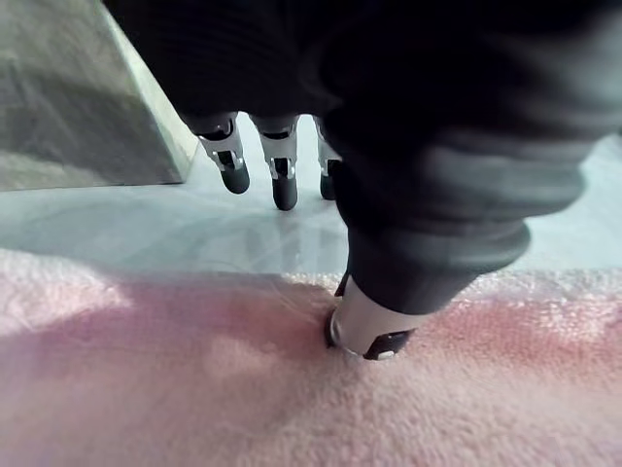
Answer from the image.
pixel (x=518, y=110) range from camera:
1.8 inches
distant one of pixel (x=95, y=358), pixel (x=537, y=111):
pixel (x=95, y=358)
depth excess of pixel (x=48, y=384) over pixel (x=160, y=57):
2.0 inches
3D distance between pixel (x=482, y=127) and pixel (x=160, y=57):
3.1 inches
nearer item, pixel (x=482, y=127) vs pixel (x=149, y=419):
pixel (x=482, y=127)
